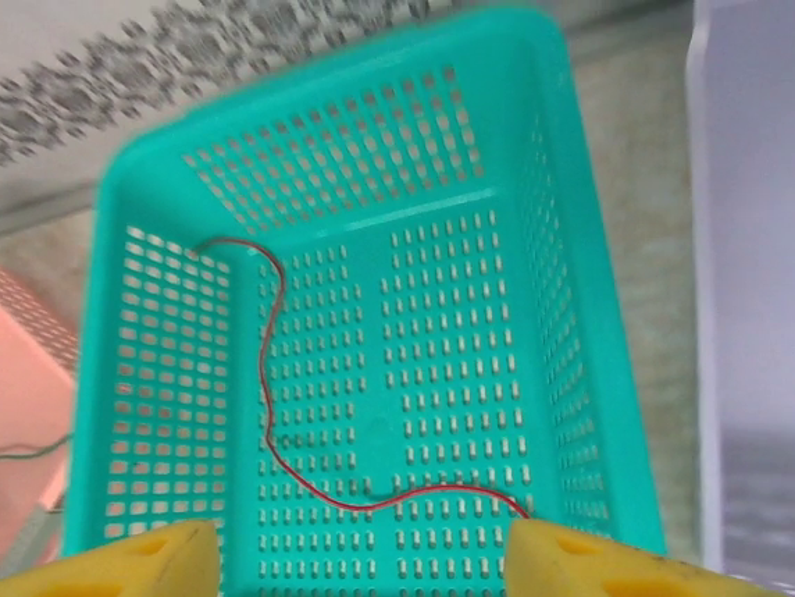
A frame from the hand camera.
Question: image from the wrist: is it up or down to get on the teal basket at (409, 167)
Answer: Up

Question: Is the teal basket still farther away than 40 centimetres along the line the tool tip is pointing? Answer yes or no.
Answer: No

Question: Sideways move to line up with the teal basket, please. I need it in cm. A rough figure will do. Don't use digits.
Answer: Right by three centimetres

